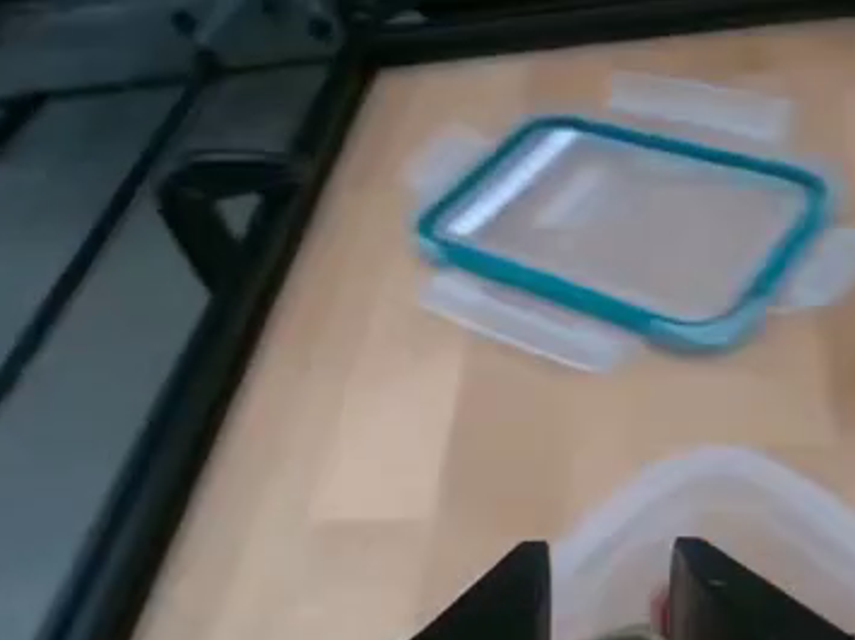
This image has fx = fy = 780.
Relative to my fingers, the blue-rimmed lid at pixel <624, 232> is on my right.
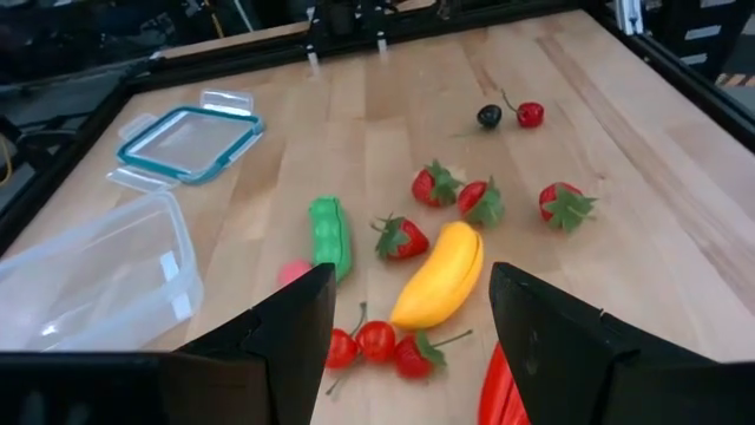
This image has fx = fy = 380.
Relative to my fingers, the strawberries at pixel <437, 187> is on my right.
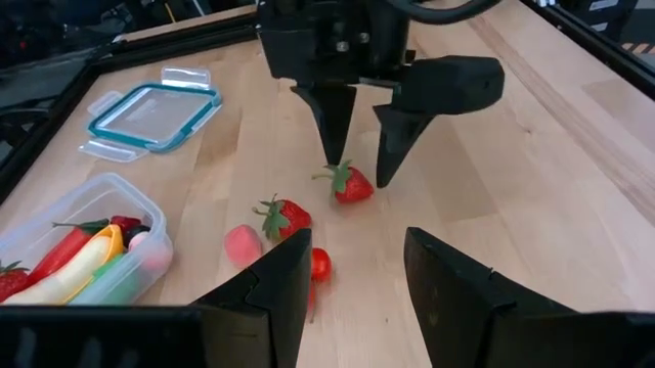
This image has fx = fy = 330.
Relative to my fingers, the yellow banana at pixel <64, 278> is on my left.
